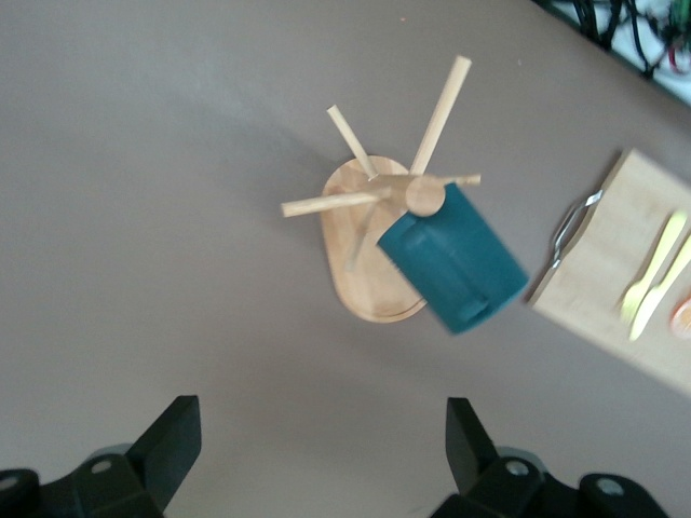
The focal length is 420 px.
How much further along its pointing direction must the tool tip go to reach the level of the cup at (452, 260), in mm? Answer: roughly 127 mm
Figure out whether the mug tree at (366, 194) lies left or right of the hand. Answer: right
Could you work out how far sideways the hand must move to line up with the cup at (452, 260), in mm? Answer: right by 81 mm
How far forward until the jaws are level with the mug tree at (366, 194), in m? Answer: roughly 0.133 m
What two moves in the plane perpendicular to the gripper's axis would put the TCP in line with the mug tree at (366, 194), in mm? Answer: right by 22 mm, up by 98 mm
